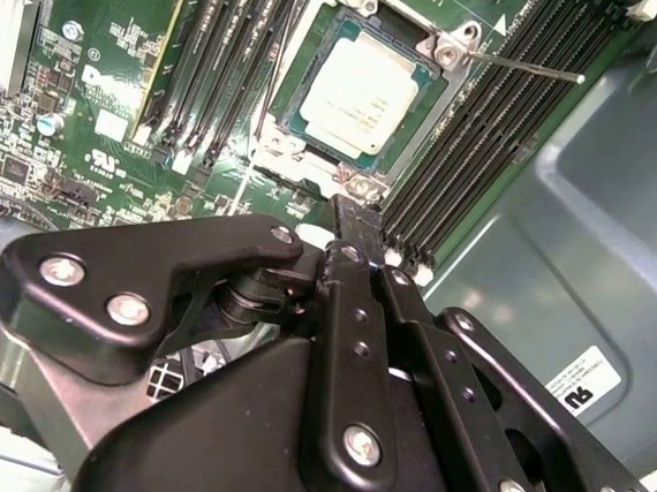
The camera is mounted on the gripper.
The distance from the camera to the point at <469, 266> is 0.239 meters.
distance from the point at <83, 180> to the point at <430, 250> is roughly 0.184 meters
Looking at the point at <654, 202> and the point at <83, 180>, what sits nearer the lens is the point at <654, 202>.
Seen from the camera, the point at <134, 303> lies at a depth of 0.070 meters.
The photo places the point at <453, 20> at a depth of 0.194 meters.
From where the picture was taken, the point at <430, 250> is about 0.249 meters away.
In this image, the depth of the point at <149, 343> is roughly 0.067 meters.
